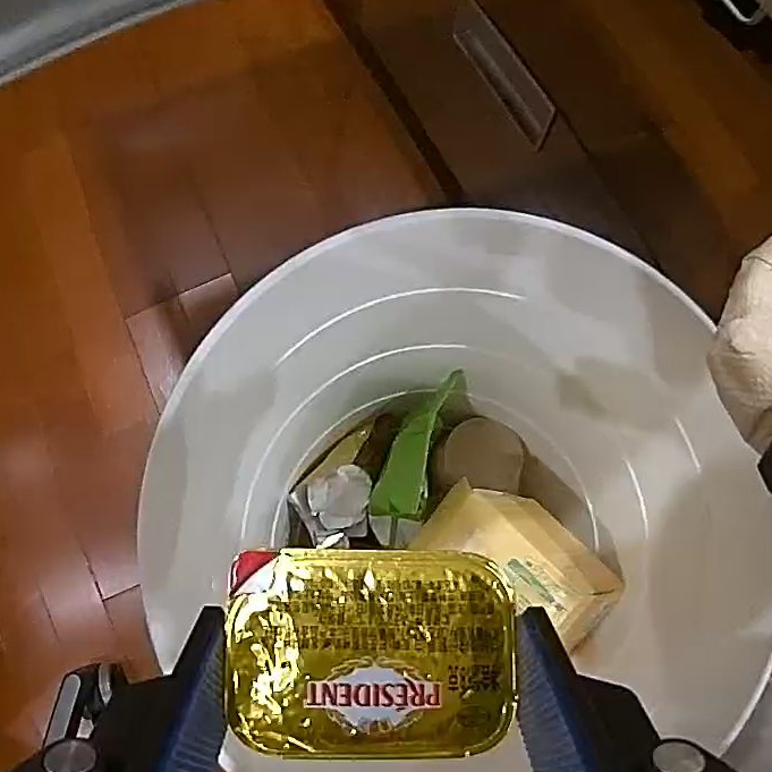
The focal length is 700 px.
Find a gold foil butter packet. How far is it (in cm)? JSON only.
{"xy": [368, 654], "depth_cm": 11.0}
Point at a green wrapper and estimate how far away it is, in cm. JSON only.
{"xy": [417, 450], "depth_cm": 41.1}
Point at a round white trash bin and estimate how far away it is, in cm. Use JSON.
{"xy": [695, 688], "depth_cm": 28.9}
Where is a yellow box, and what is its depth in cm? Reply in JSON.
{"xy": [519, 546], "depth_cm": 36.8}
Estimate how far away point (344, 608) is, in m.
0.11
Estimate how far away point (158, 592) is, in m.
0.26
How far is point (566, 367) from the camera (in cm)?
36.5
